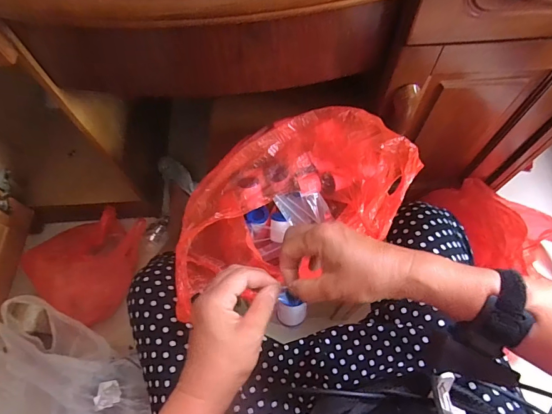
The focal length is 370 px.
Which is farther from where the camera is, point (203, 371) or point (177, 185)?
point (177, 185)

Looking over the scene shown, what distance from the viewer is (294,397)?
1.452 ft

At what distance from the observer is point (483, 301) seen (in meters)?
0.294

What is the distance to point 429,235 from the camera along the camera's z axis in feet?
1.666

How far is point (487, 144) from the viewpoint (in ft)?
2.203

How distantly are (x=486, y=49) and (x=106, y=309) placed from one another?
2.895 feet

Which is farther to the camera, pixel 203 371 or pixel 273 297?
pixel 273 297

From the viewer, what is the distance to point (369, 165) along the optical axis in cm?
50.1

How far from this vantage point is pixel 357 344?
49.7cm

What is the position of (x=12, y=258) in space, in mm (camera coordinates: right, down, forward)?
(-646, 127, 915)

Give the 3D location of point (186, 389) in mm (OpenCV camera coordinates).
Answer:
(-74, 152, 307)

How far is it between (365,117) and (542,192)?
27.16 inches

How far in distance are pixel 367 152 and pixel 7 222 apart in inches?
33.84

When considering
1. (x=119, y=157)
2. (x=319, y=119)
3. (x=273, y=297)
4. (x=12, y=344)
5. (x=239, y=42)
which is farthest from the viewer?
(x=119, y=157)

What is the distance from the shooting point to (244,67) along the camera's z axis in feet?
1.552

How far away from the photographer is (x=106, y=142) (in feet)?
2.305

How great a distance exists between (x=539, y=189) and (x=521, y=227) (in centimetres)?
32.5

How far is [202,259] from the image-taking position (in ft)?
1.698

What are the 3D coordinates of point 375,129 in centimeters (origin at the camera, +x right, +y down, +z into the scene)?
(12.7, -9.9, 46.6)

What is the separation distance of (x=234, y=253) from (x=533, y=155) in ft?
1.970

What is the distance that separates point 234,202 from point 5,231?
2.268 feet

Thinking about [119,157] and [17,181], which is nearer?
[119,157]

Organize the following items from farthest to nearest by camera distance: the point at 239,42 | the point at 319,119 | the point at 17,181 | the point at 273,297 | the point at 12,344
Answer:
1. the point at 17,181
2. the point at 12,344
3. the point at 319,119
4. the point at 239,42
5. the point at 273,297
